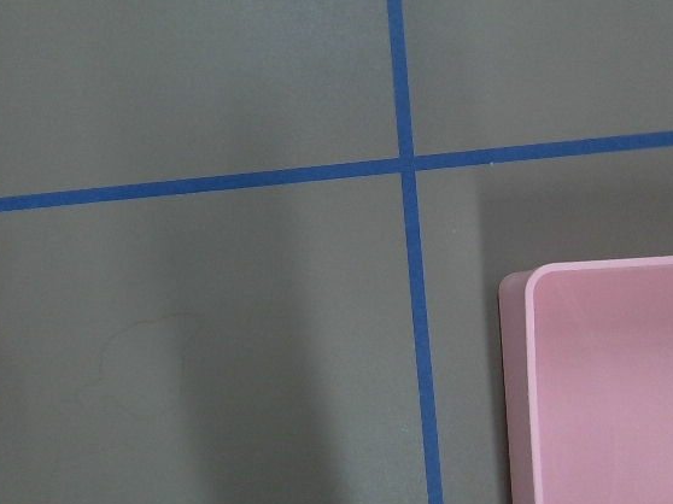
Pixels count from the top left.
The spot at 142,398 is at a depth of 39.8 cm.
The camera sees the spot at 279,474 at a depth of 39.3 cm.
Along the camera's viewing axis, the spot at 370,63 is 38.8 cm out.
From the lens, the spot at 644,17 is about 37.8 cm away.
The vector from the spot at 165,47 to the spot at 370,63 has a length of 14.5 cm.
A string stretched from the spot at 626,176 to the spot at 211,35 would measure 30.2 cm.
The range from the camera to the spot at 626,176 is 37.9 cm.
